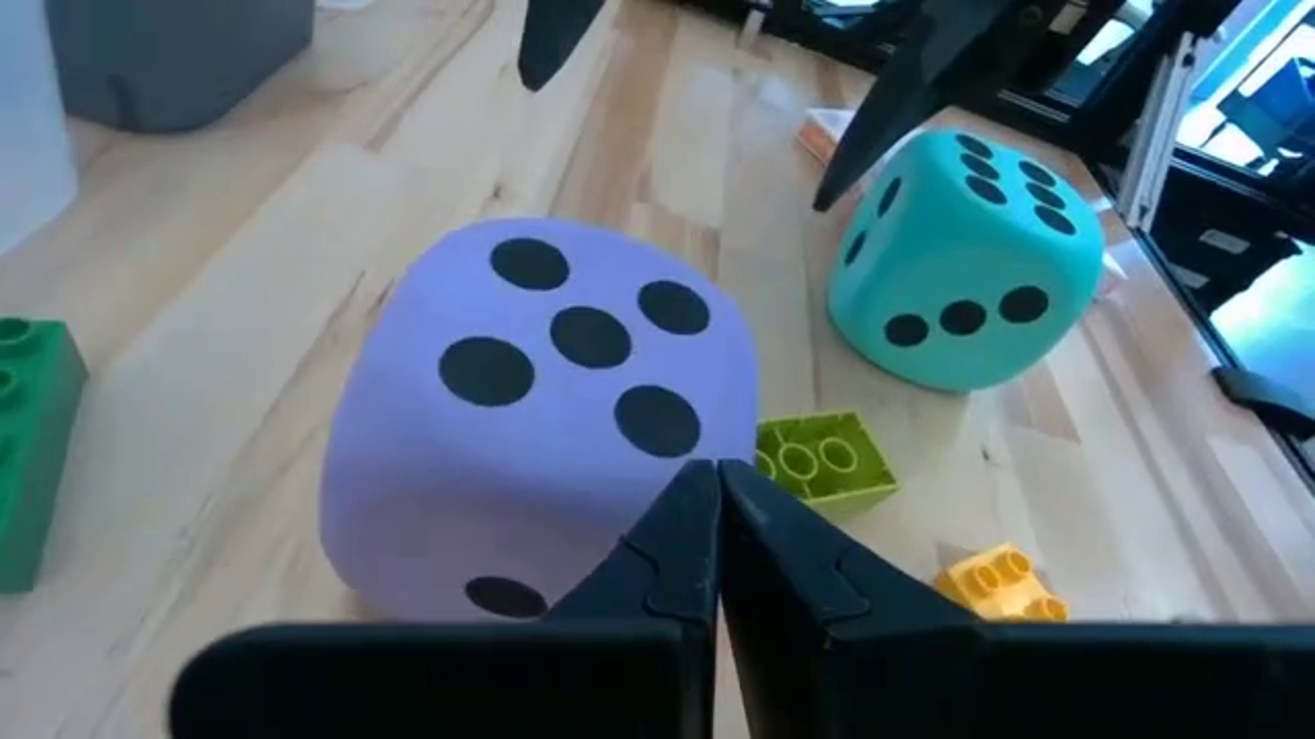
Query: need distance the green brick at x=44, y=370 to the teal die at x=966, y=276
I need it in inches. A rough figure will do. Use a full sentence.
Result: The teal die at x=966, y=276 lies at a distance from the green brick at x=44, y=370 of about 11 in.
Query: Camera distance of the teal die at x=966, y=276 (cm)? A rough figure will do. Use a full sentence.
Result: Measured from the camera, the teal die at x=966, y=276 is 25 cm away.
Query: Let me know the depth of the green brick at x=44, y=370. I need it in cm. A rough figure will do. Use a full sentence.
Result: Seen from the camera, the green brick at x=44, y=370 lies at a depth of 16 cm.
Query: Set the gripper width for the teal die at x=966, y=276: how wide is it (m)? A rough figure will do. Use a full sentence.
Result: The real width of the teal die at x=966, y=276 is roughly 0.10 m.
